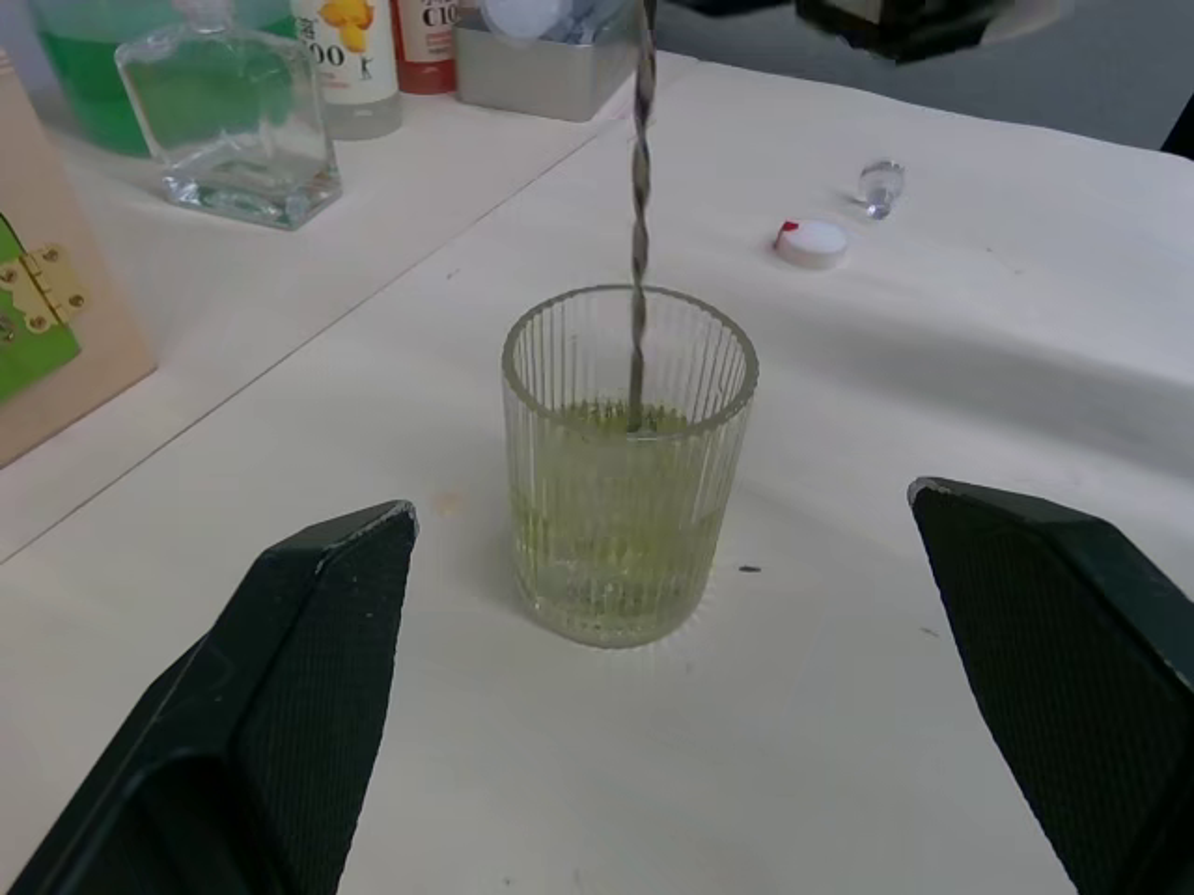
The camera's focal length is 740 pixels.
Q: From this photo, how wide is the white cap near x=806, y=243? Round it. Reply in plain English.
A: A grasp on the white cap near x=806, y=243 requires a jaw opening of about 4 centimeters.
